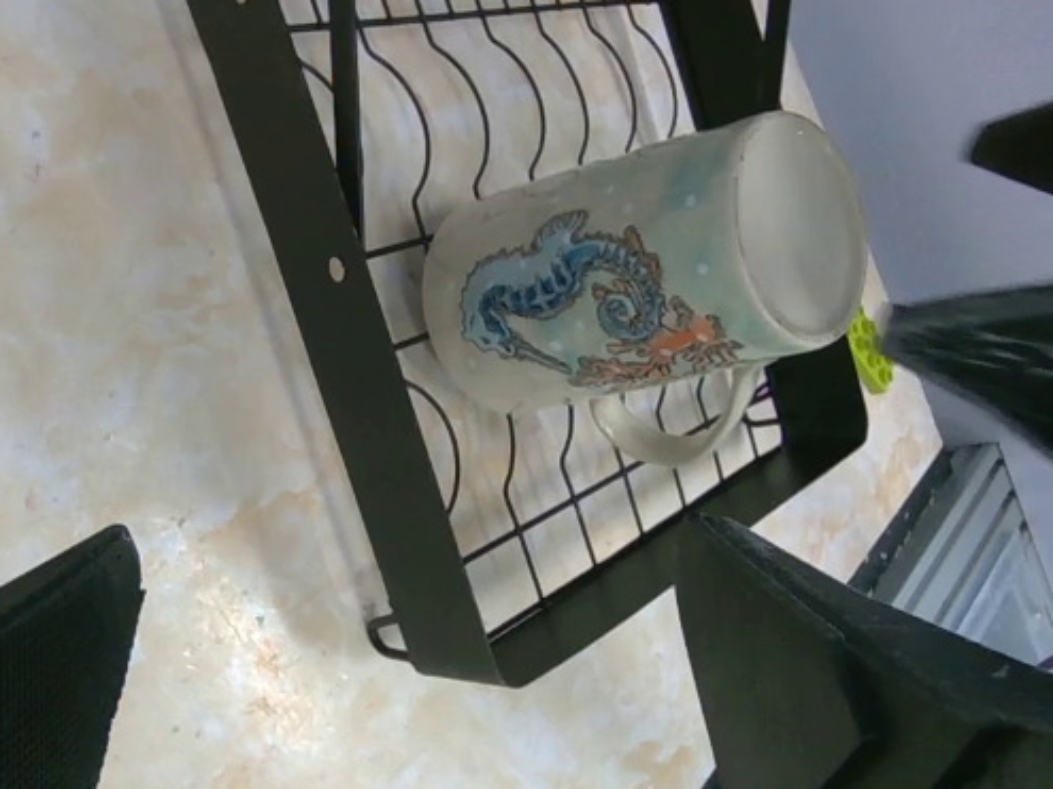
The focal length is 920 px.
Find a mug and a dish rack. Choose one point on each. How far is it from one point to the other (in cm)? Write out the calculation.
Mug: pixel (664, 264), depth ≈ 28.1 cm
Dish rack: pixel (458, 52), depth ≈ 42.9 cm
Difference in the image plane ≈ 13.8 cm
Depth difference = 42.9 - 28.1 = 14.8 cm
Distance = sqrt(difference in the image plane^2 + depth difference^2) = sqrt(13.8^2 + 14.8^2) = 20.2 cm
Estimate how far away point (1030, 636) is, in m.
0.718
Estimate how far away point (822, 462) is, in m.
0.475
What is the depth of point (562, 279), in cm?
31.2
